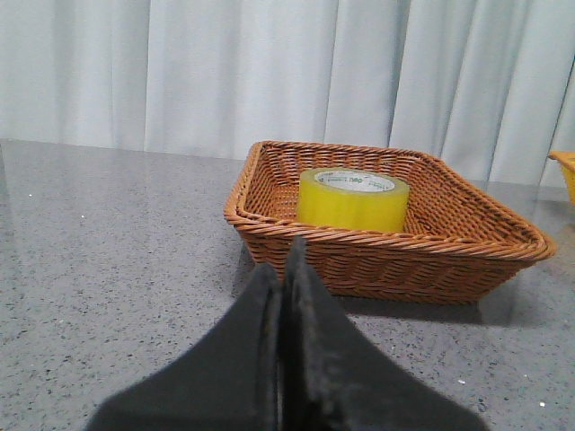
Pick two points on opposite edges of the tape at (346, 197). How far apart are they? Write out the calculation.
Actual span: about 10.4 cm
Opposite edges: (299, 193), (406, 204)
Span in pixels = sqrt((406 - 299)^2 + (204 - 193)^2) = 108 px
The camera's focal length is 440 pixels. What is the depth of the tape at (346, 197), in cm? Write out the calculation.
Distance from the camera = focal length * actual span / span in pixels = 440 * 10.4 / 108 = 42.4 cm
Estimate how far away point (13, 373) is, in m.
0.239
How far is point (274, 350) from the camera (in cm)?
9.1
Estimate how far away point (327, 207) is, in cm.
40.8
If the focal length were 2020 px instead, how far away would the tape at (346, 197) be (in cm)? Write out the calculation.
Distance from the camera = focal length * actual span / span in pixels = 2020 * 10.4 / 108 = 194.5 cm
